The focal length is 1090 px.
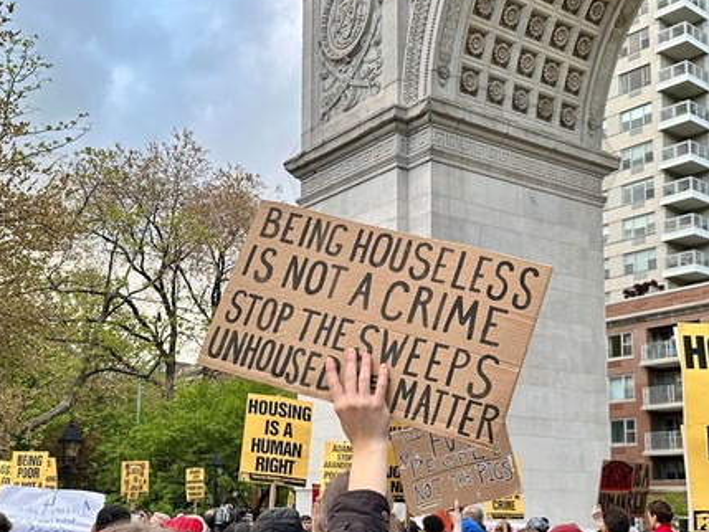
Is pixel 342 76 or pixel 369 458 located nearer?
pixel 369 458

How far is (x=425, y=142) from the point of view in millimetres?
20108

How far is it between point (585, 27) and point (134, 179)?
2011cm

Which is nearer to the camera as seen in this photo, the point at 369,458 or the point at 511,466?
the point at 369,458

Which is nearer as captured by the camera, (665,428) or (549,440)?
(549,440)

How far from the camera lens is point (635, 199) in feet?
222

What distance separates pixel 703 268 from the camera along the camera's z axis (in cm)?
6413

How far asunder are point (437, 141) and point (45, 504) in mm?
11938

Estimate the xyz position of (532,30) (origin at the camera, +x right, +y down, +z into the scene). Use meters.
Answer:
(3.64, -4.80, 22.18)

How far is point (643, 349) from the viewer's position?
58.4m

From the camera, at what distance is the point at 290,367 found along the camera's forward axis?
4.26m

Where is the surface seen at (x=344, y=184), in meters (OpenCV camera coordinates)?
(-0.19, -1.63, 21.78)

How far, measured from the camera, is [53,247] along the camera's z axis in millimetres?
23218

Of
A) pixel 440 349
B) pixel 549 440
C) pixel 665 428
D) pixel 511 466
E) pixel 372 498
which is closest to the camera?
pixel 372 498

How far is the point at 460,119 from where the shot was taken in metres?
20.3

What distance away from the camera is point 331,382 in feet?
9.98

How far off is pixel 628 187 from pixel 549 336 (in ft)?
164

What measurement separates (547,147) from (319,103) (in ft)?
16.1

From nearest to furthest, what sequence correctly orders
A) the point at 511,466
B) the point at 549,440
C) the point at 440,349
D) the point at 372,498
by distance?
the point at 372,498 < the point at 440,349 < the point at 511,466 < the point at 549,440

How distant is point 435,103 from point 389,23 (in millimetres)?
2215

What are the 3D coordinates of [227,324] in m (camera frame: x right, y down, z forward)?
(-0.51, 0.24, 4.44)

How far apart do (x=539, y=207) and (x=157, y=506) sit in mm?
22377

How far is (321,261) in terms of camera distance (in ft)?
14.7
